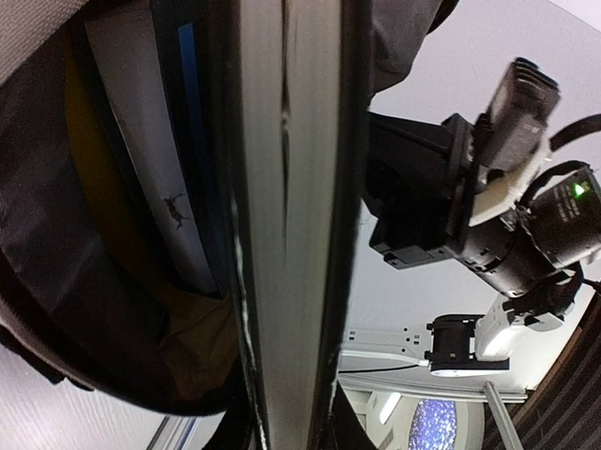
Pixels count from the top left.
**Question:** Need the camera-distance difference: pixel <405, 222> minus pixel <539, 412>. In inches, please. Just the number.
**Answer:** -55.1

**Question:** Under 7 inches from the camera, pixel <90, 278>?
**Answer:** Yes

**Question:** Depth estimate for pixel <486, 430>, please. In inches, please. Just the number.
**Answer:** 82.9

